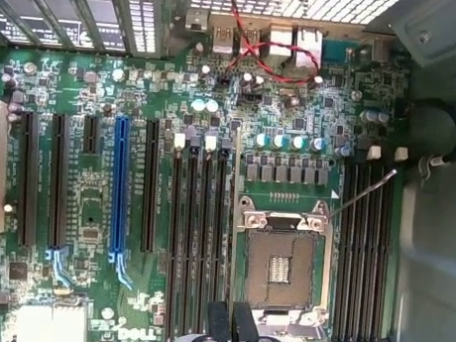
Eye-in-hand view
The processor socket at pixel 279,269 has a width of 4.9 cm.
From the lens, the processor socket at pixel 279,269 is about 28.0 cm away.
